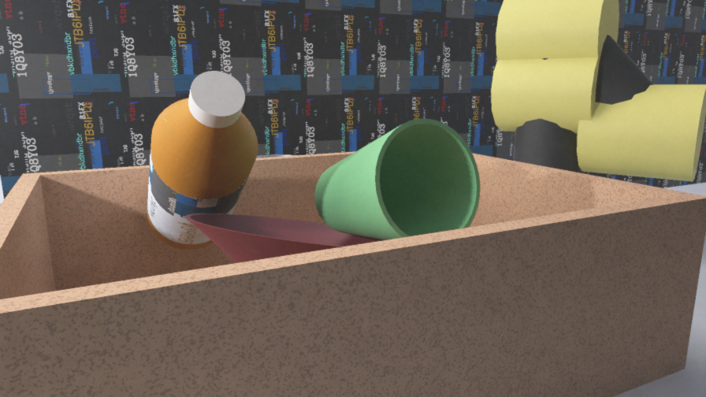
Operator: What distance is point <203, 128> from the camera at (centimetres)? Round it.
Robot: 30 cm
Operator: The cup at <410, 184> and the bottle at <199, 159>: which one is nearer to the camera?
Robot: the bottle
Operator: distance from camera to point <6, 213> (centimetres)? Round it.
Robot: 29 cm
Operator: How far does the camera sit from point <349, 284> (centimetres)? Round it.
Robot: 22 cm
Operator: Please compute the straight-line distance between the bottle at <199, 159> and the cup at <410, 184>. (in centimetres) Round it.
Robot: 15 cm
